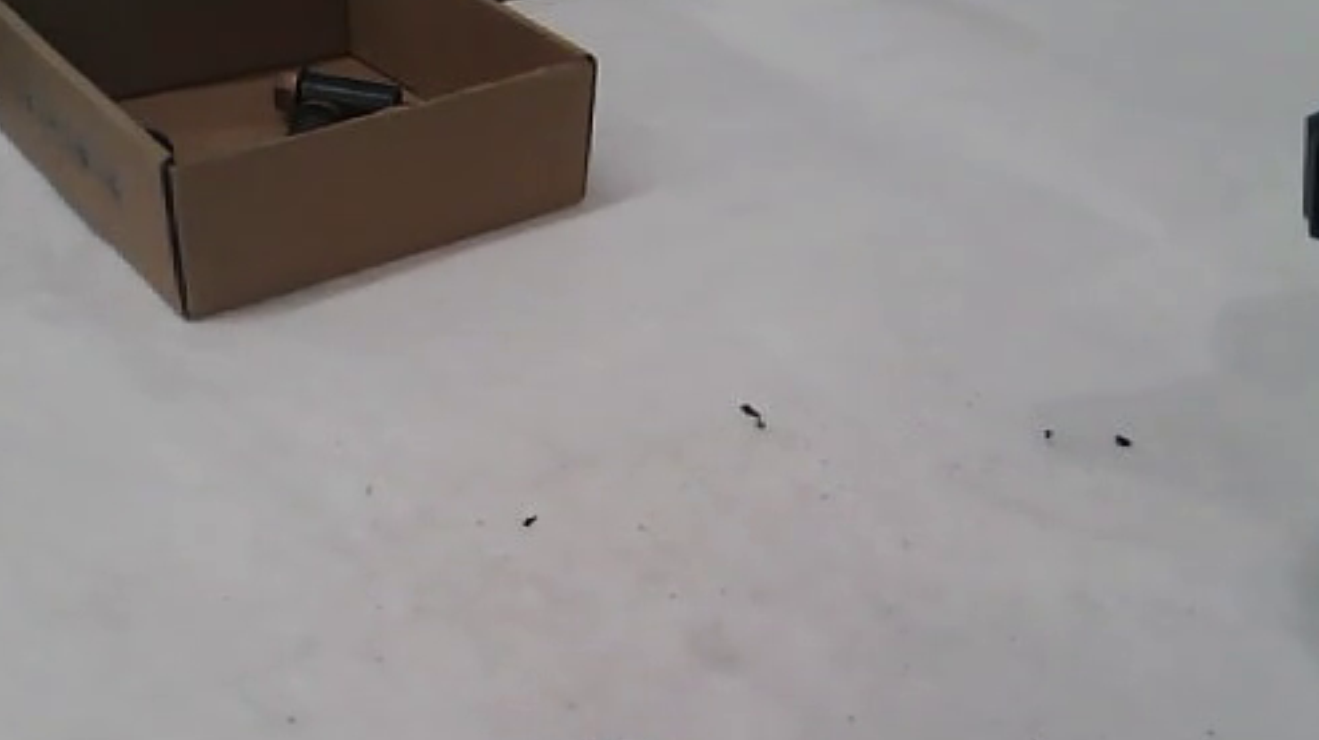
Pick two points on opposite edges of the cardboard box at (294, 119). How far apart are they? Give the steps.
Actual size ≈ 18.5 cm
Edges: (29, 157), (592, 78)
Apparent size = √((592 − 29)² + (157 − 78)²) = 569 px
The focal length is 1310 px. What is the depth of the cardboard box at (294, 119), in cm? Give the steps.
Distance = focal length × actual size / apparent size = 1310 × 18.5 / 569 = 42.6 cm
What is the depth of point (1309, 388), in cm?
39.4
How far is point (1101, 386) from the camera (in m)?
0.388
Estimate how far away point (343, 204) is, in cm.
39.1
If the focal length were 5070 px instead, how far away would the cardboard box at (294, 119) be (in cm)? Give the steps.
Distance = focal length × actual size / apparent size = 5070 × 18.5 / 569 = 164.8 cm
